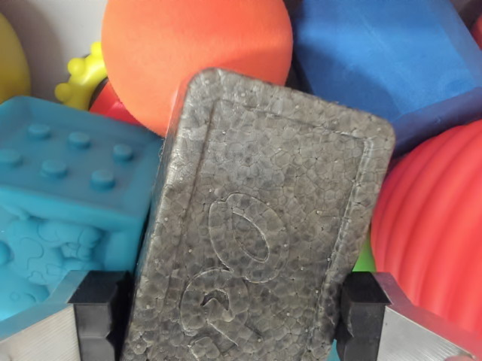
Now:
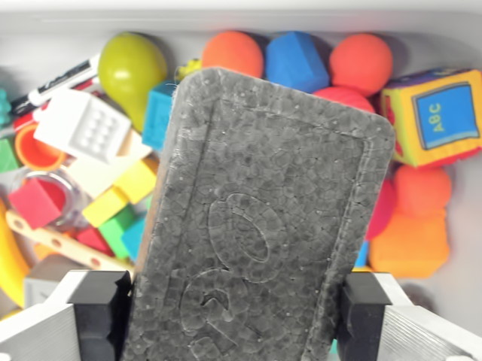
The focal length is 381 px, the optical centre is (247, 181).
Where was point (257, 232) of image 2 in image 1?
moved
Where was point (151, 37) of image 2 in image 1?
out of view
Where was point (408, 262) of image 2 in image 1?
out of view
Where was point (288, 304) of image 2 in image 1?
moved
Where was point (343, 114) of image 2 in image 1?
moved
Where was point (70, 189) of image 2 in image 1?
out of view
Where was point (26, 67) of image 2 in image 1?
out of view
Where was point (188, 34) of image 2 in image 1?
out of view
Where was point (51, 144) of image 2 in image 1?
out of view
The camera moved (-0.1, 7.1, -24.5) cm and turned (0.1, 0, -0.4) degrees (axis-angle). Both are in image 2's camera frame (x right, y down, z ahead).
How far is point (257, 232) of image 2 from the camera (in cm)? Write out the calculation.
Same point in image 1: it moved, so can't triangulate
Estimated depth ≈ 12.7 cm
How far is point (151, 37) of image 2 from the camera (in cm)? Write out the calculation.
Same point in image 1: out of view, so can't triangulate
Estimated depth ≈ 39.4 cm
